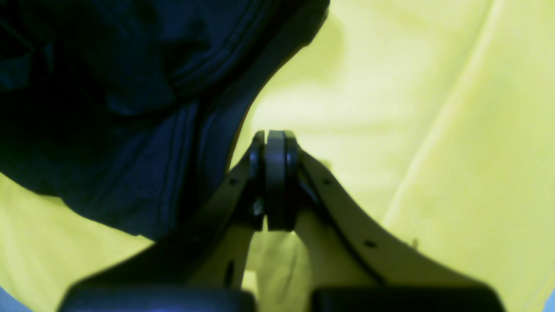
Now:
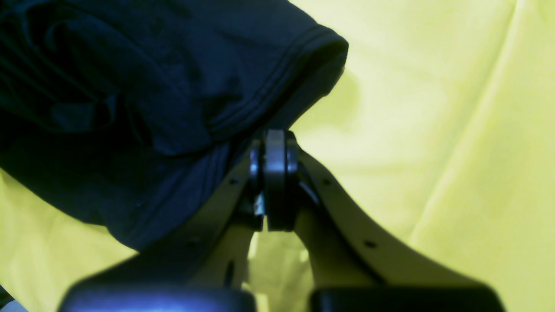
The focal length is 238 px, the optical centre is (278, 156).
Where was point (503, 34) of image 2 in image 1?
out of view
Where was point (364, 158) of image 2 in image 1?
[347, 117]
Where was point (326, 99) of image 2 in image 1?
[307, 49]
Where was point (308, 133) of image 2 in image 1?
[286, 87]
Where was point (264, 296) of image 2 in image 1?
hidden
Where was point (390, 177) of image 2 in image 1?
[375, 136]
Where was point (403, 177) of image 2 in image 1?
[389, 136]
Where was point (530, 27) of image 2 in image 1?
out of view
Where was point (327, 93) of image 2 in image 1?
[308, 43]
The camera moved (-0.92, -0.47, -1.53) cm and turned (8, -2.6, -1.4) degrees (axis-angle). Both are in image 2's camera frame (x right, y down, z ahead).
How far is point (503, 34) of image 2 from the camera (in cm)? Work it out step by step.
In image 1: out of view, so can't triangulate
Depth: about 19.2 cm
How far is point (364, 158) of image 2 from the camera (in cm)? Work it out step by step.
In image 1: (347, 117)
Lens distortion: small
Corrected for the turn = (347, 117) rotated by (-8, 2.6, 1.4) degrees = (358, 152)
Disparity in x = 358 - 364 = -6 px, too small to triangulate
Depth: about 18.4 cm
